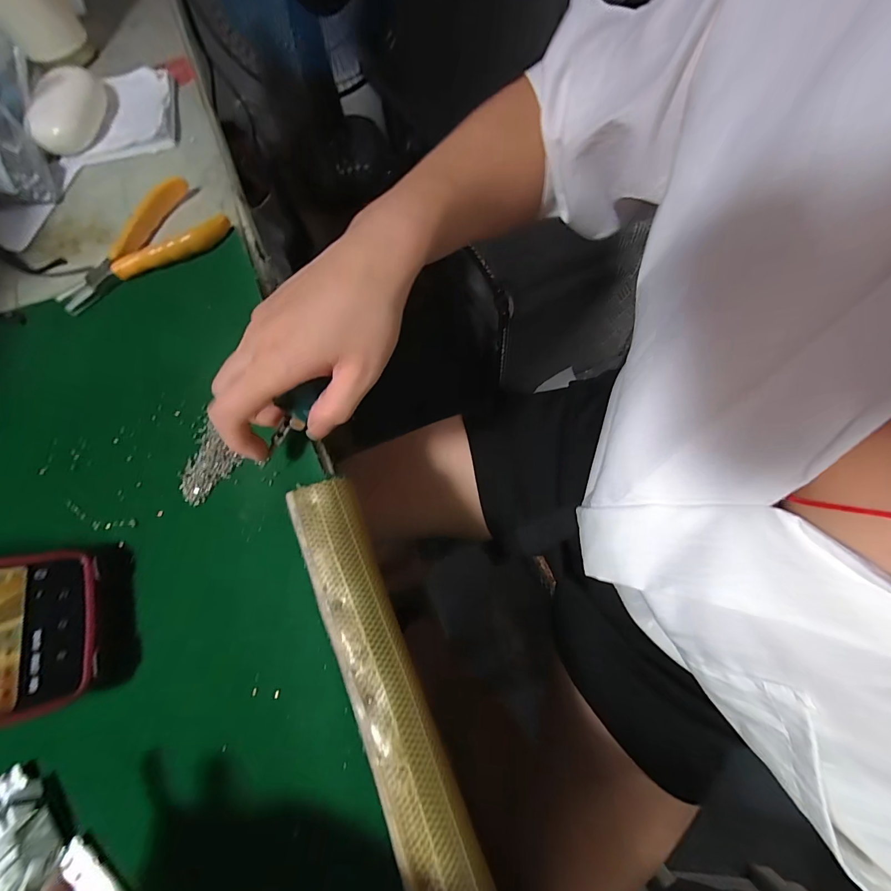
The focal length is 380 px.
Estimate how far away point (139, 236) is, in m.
0.317
